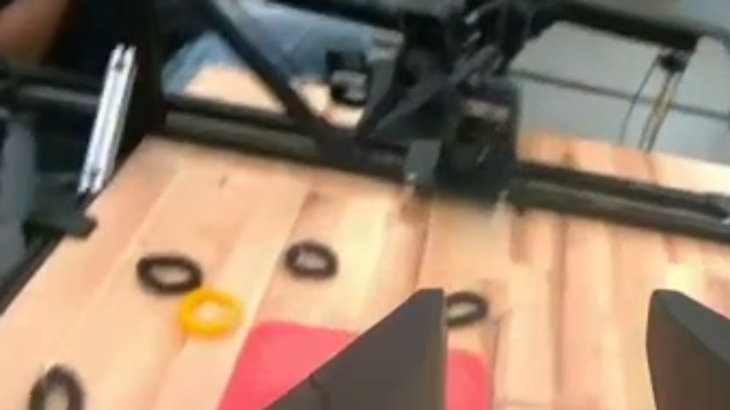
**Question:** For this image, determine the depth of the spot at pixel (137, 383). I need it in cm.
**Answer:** 59.1 centimetres

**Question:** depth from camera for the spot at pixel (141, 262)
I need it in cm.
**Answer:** 68.4 centimetres

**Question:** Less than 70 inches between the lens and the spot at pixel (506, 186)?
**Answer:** Yes

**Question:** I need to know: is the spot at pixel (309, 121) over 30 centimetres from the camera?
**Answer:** Yes

